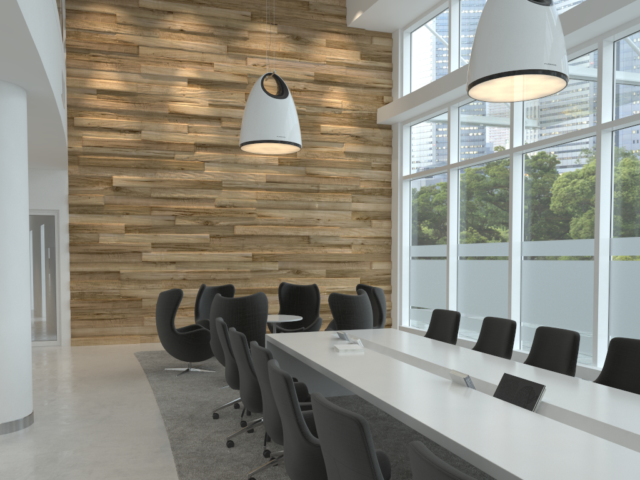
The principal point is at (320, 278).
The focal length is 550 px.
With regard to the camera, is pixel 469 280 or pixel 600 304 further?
pixel 469 280

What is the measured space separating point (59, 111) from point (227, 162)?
186 inches

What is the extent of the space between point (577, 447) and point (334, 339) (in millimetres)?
3331

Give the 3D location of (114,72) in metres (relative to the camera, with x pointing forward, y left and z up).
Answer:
(9.84, 3.66, 3.66)

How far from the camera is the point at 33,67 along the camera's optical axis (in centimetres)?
450

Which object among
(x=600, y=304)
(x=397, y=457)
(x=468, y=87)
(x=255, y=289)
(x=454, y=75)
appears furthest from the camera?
(x=255, y=289)

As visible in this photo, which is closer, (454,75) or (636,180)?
(636,180)

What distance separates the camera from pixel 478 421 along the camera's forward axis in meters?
2.76

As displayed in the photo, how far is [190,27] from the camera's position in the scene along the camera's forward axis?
33.3ft

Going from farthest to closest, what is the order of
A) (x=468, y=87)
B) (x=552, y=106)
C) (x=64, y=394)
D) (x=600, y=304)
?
(x=552, y=106) → (x=600, y=304) → (x=64, y=394) → (x=468, y=87)

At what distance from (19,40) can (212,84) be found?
6699 mm

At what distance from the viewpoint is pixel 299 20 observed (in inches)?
423

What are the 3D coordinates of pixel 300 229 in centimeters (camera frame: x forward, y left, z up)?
(1088, 39, 97)

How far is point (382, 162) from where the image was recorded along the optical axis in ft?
37.3

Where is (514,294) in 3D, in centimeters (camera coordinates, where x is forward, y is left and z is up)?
(838, -293, -24)

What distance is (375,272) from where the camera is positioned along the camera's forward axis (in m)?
11.4

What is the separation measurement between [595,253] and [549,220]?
110cm

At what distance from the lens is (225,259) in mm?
10498

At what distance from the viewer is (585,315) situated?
7.29m

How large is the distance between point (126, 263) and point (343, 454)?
8703 millimetres

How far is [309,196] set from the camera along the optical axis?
10.9 metres

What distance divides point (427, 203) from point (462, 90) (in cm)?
231

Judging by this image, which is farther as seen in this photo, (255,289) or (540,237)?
(255,289)
